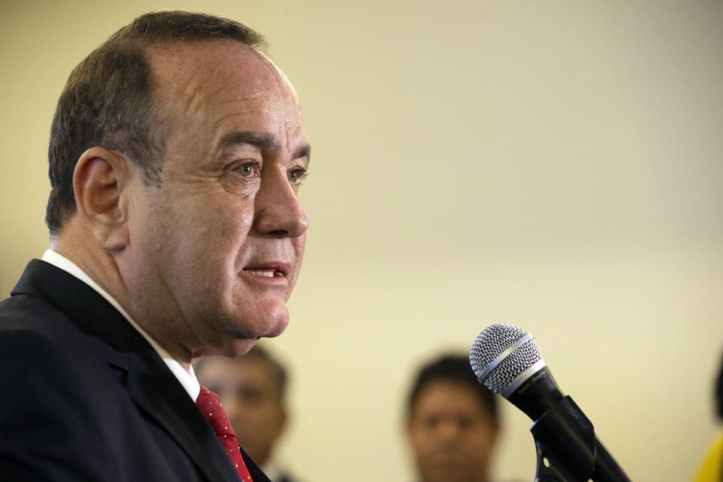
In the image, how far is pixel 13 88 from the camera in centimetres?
916

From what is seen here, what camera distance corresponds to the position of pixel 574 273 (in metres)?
8.73

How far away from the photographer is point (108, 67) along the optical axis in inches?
97.9

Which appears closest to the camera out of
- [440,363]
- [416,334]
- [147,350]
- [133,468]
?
[133,468]

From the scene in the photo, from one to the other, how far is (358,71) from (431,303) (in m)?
1.56

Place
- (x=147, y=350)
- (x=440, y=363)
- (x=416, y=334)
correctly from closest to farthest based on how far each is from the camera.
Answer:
(x=147, y=350), (x=440, y=363), (x=416, y=334)

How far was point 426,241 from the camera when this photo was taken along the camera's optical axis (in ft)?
29.5

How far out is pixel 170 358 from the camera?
8.00 feet

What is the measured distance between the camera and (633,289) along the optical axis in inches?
341

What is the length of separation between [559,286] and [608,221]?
1.69ft

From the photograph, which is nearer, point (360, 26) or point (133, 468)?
point (133, 468)

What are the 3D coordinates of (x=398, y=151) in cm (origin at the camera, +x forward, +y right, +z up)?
(912, 23, 56)

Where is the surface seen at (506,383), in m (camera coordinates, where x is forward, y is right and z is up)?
(2.27, 0.22, -0.22)

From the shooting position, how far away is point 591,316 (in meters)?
8.70

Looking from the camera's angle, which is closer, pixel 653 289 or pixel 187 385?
pixel 187 385

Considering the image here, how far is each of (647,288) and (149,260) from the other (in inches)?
261

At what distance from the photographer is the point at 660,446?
27.2ft

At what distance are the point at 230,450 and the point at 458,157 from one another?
6.72 metres

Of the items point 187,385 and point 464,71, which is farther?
point 464,71

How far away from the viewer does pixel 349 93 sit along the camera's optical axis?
364 inches

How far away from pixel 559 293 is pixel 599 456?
6480mm

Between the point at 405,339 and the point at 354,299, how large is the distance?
41 cm

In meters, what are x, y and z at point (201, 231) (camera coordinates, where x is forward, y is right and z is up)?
(2.31, -0.25, 0.01)
